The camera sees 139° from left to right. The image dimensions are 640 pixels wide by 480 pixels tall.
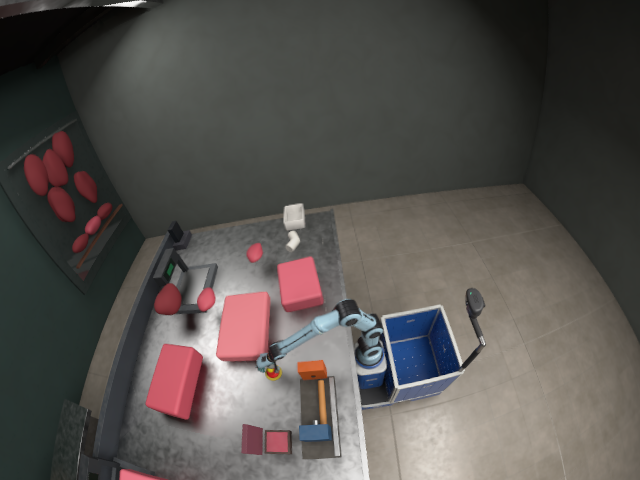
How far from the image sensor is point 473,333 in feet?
7.179

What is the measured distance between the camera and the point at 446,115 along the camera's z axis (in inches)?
120.18

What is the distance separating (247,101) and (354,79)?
133.8cm

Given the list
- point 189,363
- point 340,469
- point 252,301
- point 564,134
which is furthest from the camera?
point 564,134

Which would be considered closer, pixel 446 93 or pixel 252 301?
pixel 252 301

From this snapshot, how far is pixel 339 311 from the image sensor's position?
116.0cm

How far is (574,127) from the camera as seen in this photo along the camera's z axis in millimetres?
2224

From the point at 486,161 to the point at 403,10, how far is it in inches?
103.48

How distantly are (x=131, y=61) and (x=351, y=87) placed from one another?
2.916m

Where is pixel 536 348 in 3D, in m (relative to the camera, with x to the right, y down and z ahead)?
(2.190, 1.098, 1.861)

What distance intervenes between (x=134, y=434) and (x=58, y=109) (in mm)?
4128

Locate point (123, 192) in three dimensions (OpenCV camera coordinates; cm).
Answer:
(-332.0, -80.3, 353.0)

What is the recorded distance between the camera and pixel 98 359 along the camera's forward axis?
242.4 cm

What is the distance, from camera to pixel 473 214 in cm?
341.8

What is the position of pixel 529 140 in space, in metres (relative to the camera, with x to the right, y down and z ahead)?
(3.530, -1.677, 3.216)

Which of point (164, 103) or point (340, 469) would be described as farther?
point (164, 103)

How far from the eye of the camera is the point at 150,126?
288.6cm

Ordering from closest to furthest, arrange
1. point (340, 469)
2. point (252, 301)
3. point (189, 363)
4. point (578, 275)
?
point (340, 469), point (189, 363), point (252, 301), point (578, 275)

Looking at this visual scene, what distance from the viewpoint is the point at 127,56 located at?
7.044 feet

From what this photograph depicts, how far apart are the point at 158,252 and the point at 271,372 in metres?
1.629

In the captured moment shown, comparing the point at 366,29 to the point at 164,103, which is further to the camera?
the point at 164,103

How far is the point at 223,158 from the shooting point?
3.368 metres

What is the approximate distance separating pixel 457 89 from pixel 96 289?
19.105ft
